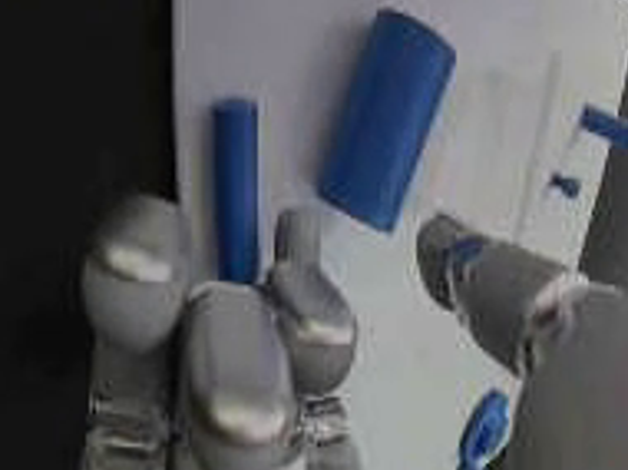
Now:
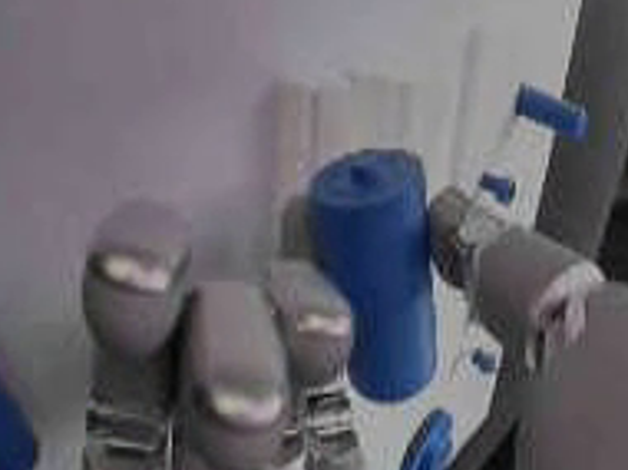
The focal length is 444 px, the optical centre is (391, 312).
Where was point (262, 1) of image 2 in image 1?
[416, 3]
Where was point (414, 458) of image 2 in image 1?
[474, 432]
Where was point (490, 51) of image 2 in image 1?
[561, 73]
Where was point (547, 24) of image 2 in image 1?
[603, 59]
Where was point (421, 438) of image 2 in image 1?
[480, 415]
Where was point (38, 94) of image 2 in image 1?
[270, 25]
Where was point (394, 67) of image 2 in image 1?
[494, 73]
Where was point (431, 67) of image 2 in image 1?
[518, 78]
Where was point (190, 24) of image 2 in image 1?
[371, 7]
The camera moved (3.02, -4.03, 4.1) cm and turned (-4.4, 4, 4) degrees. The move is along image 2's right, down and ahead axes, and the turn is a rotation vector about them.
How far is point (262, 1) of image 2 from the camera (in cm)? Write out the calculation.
Same point in image 1: (416, 3)
Lens distortion: too large to triangulate
Estimated depth ≈ 11.8 cm
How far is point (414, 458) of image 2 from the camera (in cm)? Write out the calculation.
Same point in image 1: (474, 432)
Lens distortion: too large to triangulate
Estimated depth ≈ 33.0 cm
